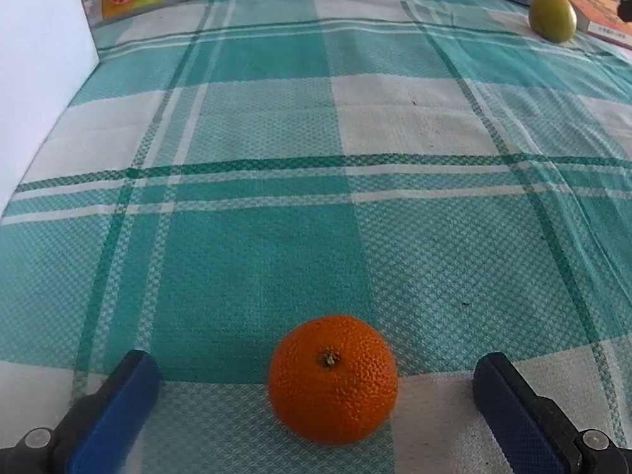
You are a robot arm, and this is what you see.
The real width of the orange near (334, 380) is roughly 3.3 centimeters.
Measured from the camera, the closer of the lemon near (551, 12) and the orange near (334, 380) is the orange.
